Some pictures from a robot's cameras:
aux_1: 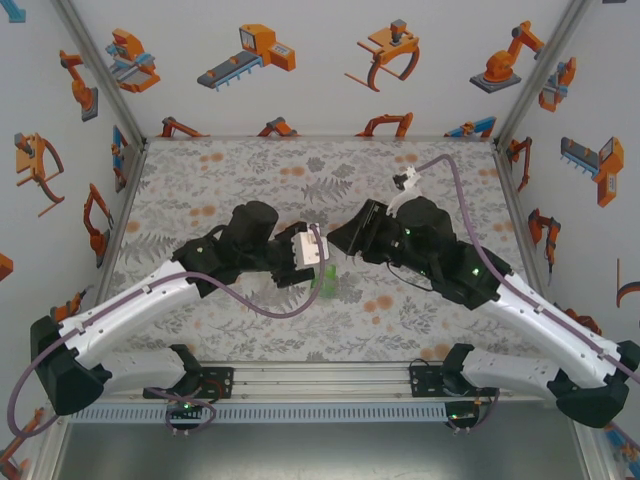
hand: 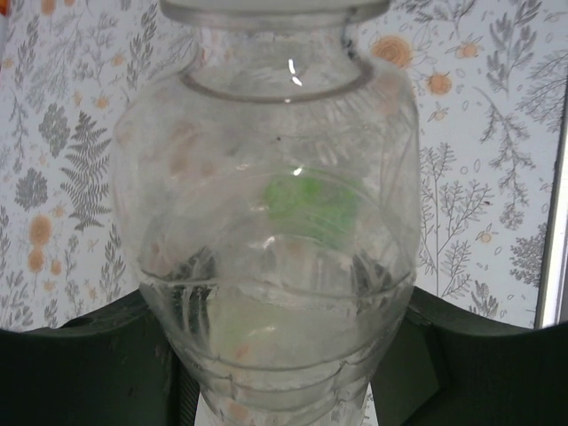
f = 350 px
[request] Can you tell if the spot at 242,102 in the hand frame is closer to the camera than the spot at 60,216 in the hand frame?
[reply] Yes
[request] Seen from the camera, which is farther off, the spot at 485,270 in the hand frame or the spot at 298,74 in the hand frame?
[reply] The spot at 298,74 in the hand frame
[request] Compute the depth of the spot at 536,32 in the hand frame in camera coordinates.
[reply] 30.1cm
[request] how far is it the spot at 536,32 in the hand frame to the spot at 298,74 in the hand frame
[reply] 21.5cm
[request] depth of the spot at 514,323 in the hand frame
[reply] 29.3cm
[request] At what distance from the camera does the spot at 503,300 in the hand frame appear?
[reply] 29.7cm
